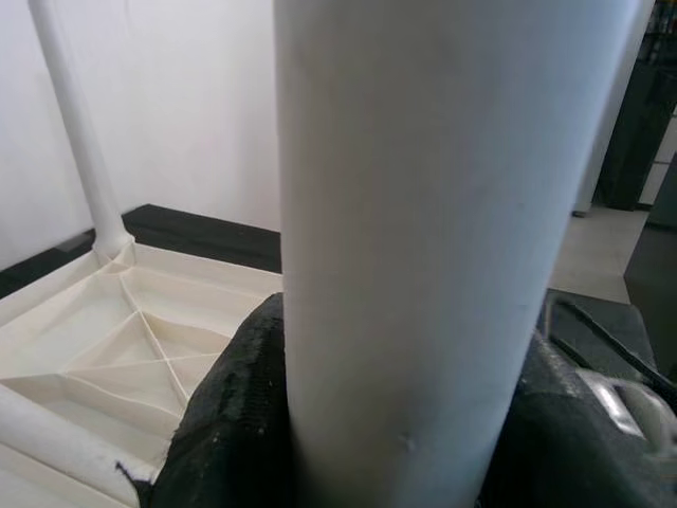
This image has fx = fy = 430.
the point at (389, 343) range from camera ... 5.3 centimeters.
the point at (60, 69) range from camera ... 39.5 centimeters.
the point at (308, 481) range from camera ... 6.3 centimeters.
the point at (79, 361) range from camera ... 34.9 centimeters.
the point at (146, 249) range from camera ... 47.6 centimeters.
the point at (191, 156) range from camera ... 85.1 centimeters.
